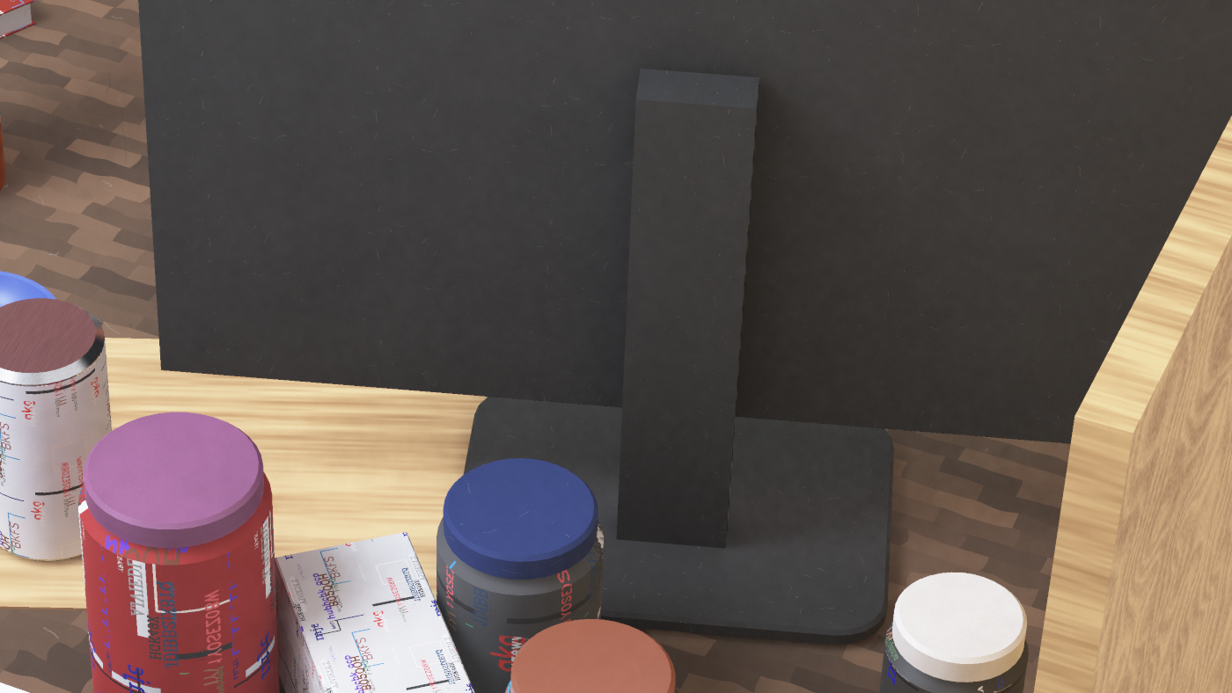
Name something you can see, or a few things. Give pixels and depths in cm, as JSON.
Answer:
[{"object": "can", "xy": [47, 422], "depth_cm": 172.1}]

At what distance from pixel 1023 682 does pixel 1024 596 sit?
21.1cm

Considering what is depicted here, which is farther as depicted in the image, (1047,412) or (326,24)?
(1047,412)

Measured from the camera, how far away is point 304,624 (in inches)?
64.66

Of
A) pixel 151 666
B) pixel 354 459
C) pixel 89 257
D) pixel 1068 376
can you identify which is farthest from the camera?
pixel 89 257

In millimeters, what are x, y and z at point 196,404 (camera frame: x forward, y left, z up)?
(1881, 221, -30)

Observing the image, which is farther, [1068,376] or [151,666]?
[1068,376]

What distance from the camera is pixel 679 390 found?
68.10 inches

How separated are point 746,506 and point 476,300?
0.19 m

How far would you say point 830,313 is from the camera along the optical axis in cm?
172.6

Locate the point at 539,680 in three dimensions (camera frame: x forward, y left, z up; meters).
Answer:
(1.525, 0.033, -0.143)

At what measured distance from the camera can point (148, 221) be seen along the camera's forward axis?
200.5 centimetres

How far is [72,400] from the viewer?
1.72 metres

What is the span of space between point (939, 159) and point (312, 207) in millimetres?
301

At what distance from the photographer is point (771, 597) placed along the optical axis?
1765mm

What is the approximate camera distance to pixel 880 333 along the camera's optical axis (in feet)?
5.68

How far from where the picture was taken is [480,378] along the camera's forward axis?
5.809 ft

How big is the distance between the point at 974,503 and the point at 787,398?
0.14m
